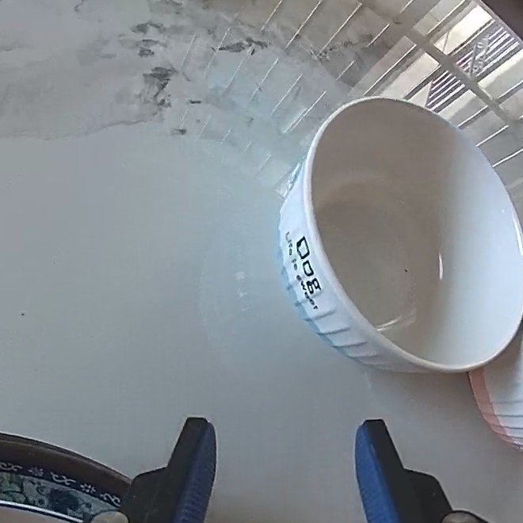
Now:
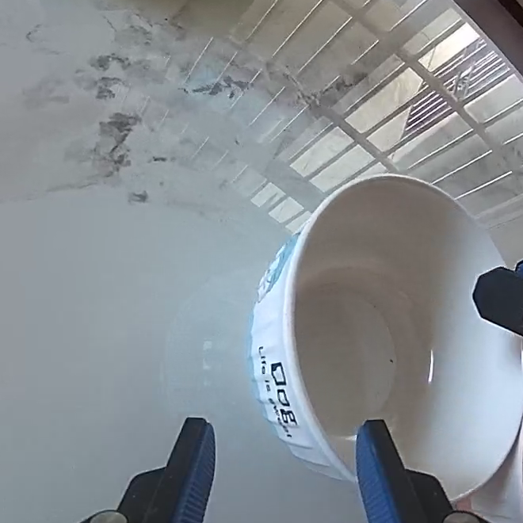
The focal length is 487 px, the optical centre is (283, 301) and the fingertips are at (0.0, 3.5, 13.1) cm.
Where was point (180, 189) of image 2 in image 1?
[214, 125]
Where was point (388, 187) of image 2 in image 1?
[387, 108]
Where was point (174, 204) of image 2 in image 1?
[209, 137]
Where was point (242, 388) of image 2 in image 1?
[272, 288]
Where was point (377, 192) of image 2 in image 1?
[377, 113]
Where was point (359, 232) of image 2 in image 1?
[364, 150]
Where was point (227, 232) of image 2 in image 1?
[256, 159]
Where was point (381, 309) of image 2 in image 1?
[392, 222]
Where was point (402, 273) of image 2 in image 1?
[409, 188]
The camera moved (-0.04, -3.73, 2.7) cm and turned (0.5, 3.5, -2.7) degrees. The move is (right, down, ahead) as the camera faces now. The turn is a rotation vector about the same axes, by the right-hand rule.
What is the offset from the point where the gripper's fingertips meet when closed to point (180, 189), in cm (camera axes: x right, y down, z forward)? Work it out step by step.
Match in image 1: (214, 125)
Lens distortion: too large to triangulate
Depth ≈ 18.6 cm
Right of the camera ≈ -4.1 cm
Down from the camera ≈ -4.4 cm
From the fingertips = (right, down, depth) - fingertips = (-4.1, -4.4, 18.6) - (0.0, 3.5, 13.1) = (-4.1, -7.9, 5.5) cm
Would closing now pinch that exact spot? no
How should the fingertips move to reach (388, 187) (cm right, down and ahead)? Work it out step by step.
Match in image 1: (387, 108)
Lens distortion: too large to triangulate
Depth ≈ 15.9 cm
Right of the camera ≈ 3.6 cm
Down from the camera ≈ -3.9 cm
From the fingertips = (right, down, depth) - fingertips = (3.6, -3.9, 15.9) - (0.0, 3.5, 13.1) = (3.6, -7.4, 2.8) cm
Would closing now pinch that exact spot? no
